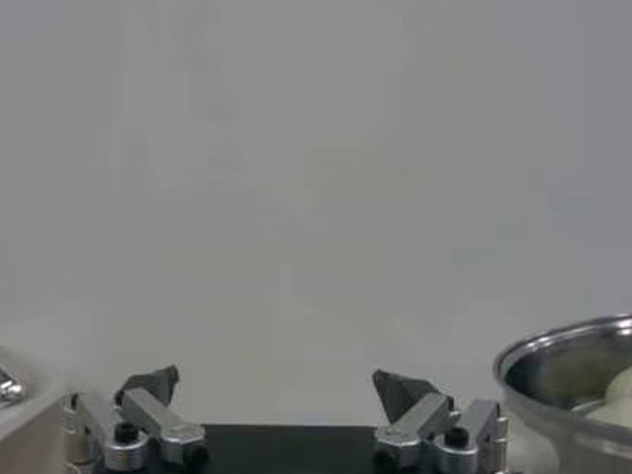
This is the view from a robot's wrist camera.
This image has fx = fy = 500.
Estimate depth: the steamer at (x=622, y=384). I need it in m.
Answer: approximately 0.428 m
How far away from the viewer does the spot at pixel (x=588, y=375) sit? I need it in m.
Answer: approximately 0.464 m
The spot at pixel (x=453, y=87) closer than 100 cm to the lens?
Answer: yes
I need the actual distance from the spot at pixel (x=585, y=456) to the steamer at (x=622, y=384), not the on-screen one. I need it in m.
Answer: approximately 0.171 m
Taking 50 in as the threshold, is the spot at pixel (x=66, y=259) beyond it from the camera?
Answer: no
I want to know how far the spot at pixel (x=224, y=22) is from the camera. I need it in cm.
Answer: approximately 66.8 cm
